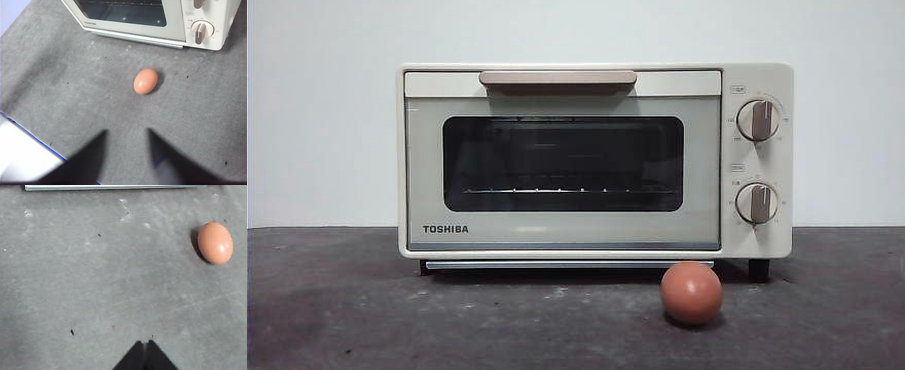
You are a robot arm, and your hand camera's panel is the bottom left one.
From where this photo was taken, how far away is the egg at [216, 242] in metres? Digits only.
0.451
Teleop here, how wide is the egg at [216, 242] so I can set the jaws in metres? Digits only.
0.045
